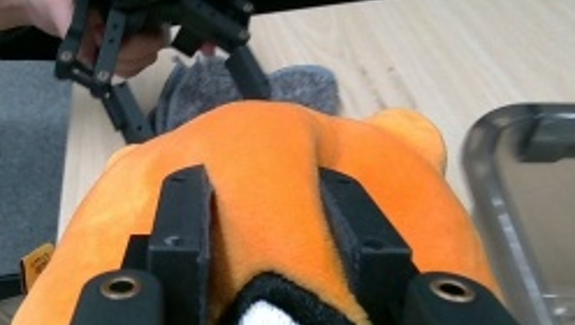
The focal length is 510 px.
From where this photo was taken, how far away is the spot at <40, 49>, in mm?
1255 millimetres.

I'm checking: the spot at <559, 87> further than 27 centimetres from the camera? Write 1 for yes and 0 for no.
1

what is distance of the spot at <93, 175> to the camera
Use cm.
36.6 centimetres.

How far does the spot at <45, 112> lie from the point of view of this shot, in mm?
1389 millimetres.

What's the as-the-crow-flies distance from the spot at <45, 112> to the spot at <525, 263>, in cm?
145.4 centimetres.

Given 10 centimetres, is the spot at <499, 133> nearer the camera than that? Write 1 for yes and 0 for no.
0

